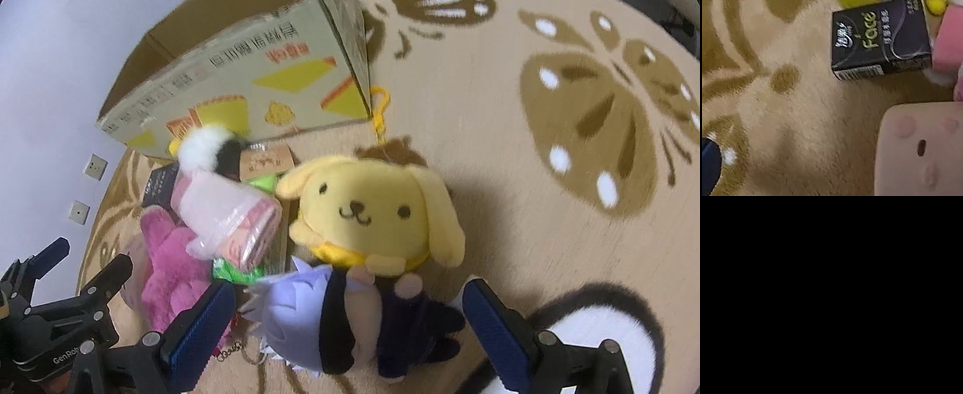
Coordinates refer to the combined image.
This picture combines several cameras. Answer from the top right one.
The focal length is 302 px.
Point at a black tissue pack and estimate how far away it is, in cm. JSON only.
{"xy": [881, 39], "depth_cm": 19.0}
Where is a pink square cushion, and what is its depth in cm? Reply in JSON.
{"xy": [927, 176], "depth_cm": 12.0}
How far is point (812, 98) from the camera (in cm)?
20.8
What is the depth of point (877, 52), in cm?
18.7
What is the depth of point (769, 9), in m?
0.271
